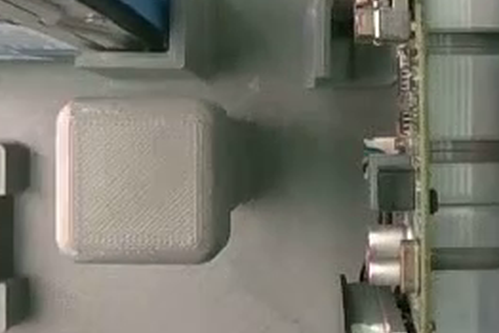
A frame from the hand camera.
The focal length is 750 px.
How wide do my fingers need to spread to hold the grey block at x=147, y=166 in millimetres? Digits only. Answer: 32
